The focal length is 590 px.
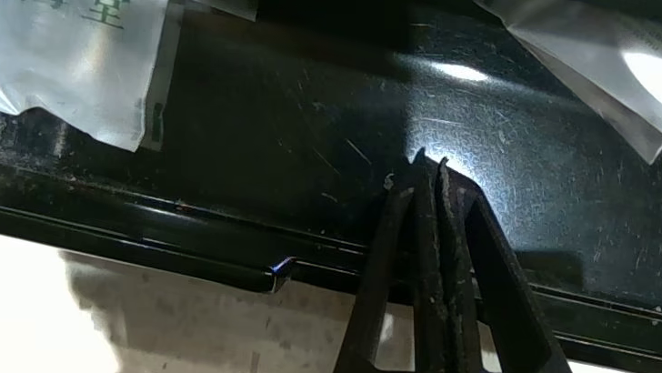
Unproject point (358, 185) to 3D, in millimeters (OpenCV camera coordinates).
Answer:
(7, 0, 153)

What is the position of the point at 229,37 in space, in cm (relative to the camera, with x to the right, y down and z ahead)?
(-2.5, -3.7, 15.4)

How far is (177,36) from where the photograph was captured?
154 millimetres

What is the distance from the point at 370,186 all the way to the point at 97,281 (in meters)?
0.074

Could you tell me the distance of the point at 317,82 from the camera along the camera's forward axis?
0.508ft

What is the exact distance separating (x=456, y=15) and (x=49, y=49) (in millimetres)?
96

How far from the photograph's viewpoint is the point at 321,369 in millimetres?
156

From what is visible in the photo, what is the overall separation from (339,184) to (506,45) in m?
0.056

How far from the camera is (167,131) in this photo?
15.6cm

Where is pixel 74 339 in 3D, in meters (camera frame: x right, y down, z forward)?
(-0.067, 0.040, 0.159)

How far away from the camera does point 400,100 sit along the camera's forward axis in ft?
0.503

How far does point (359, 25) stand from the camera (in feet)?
0.500

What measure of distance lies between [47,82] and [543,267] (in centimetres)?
13.0

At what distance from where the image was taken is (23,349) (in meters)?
0.159

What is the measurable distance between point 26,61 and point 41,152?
2.5 cm

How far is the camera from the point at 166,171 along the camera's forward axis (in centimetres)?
15.6

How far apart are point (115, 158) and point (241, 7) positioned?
50 millimetres

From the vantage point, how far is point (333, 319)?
15.4 centimetres
